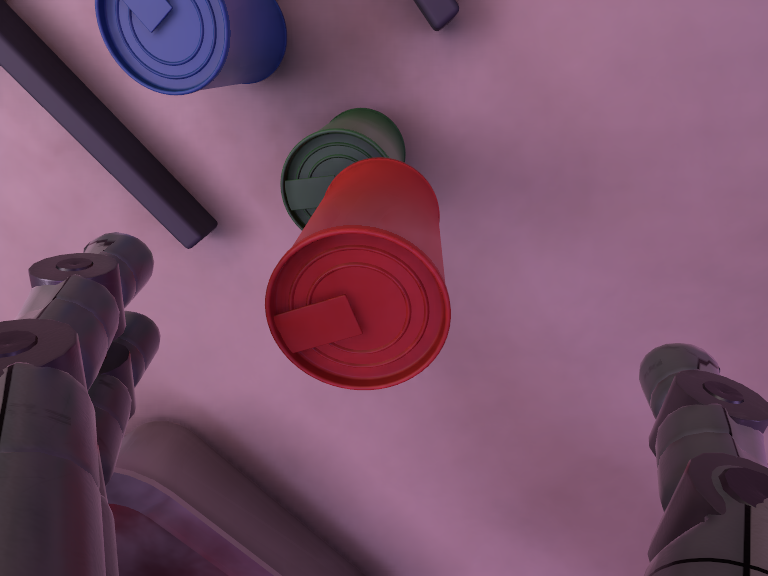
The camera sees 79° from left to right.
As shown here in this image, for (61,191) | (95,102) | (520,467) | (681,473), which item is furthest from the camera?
(520,467)

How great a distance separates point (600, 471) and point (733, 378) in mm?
125

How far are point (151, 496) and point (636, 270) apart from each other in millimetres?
368

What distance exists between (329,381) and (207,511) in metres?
0.298

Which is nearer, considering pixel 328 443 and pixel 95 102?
pixel 95 102

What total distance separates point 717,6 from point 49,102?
0.363 m

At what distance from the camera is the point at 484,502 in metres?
0.419

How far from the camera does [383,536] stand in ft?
1.477

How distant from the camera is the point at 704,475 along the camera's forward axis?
7.5 centimetres

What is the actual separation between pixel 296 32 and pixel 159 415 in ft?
1.062

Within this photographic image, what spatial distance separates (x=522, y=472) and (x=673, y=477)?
0.344m

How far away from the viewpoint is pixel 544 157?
0.282 m

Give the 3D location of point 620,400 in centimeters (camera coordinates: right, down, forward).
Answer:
(18.1, 8.6, 35.8)

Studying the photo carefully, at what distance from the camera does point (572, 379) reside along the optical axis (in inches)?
13.87

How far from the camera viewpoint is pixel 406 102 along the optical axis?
274mm

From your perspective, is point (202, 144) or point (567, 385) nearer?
point (202, 144)

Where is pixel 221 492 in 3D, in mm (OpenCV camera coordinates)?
(-137, 172, 392)

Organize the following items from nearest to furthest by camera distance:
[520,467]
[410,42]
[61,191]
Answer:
[410,42] < [61,191] < [520,467]

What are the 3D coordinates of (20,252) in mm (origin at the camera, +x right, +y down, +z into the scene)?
(-266, -26, 340)

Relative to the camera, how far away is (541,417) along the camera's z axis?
1.217 ft

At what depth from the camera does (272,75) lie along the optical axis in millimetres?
274

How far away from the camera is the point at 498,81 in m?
0.266

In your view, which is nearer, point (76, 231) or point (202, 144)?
point (202, 144)
